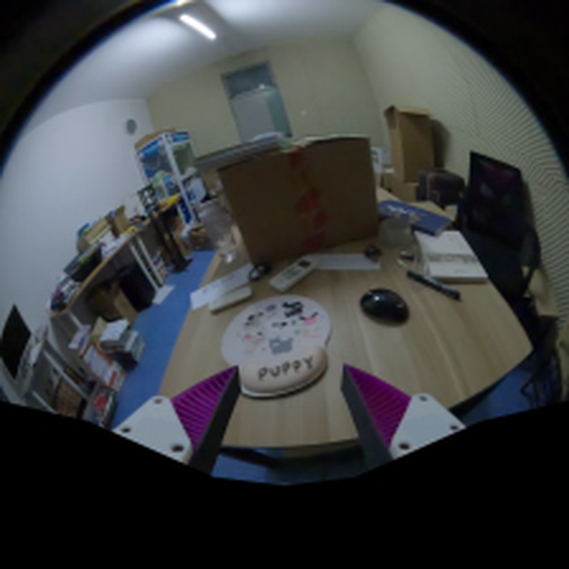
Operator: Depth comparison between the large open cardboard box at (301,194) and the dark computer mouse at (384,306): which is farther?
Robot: Looking at the large open cardboard box at (301,194) and the dark computer mouse at (384,306), the one further back is the large open cardboard box.
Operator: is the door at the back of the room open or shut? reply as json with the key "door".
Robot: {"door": "shut"}
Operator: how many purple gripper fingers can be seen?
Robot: two of them
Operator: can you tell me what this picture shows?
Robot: it's a fisheye view of a cluttered office, with a gripper in front of a wooden table holding a cardboard box, a computer mouse, a mouse mat with a wrist rest and other small things.
